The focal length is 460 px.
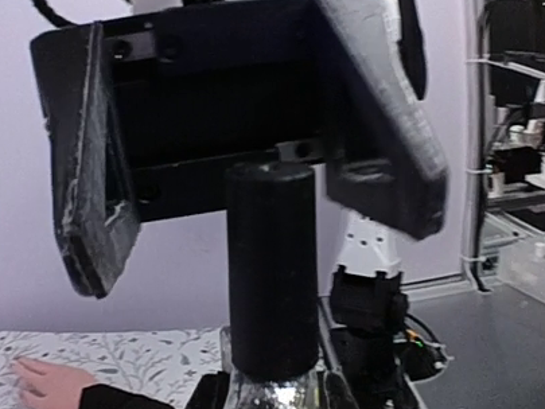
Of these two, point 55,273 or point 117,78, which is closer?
point 117,78

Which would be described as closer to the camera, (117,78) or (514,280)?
(117,78)

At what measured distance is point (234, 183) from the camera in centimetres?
7.5

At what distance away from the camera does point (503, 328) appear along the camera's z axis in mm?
605

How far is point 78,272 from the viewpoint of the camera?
6.9cm

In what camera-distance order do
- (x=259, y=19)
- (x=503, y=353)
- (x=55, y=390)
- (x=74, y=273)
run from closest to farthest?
(x=74, y=273), (x=259, y=19), (x=55, y=390), (x=503, y=353)

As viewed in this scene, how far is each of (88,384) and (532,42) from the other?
0.827 meters

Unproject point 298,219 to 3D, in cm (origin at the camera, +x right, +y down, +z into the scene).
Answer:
(0.4, 0.3, 7.4)

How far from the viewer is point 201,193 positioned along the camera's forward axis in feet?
0.487

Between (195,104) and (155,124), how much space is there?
0.048ft

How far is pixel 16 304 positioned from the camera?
0.727 meters

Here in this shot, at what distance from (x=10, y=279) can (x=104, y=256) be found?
77.8 centimetres

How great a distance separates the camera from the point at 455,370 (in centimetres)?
53.4

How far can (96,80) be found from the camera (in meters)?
0.097

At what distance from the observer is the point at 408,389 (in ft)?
1.659

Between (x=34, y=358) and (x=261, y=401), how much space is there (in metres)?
0.669

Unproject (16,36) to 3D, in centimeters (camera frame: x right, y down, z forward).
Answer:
(-40.3, -25.5, 60.8)

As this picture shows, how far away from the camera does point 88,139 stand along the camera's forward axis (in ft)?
0.272

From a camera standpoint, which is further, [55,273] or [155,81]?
[55,273]

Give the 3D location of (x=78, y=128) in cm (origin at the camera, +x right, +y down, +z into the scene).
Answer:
(-3.8, -1.4, 8.4)

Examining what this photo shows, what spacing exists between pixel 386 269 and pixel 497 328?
0.269 m

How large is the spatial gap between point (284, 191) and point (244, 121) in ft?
0.265

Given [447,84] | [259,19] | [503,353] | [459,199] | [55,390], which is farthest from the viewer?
[459,199]
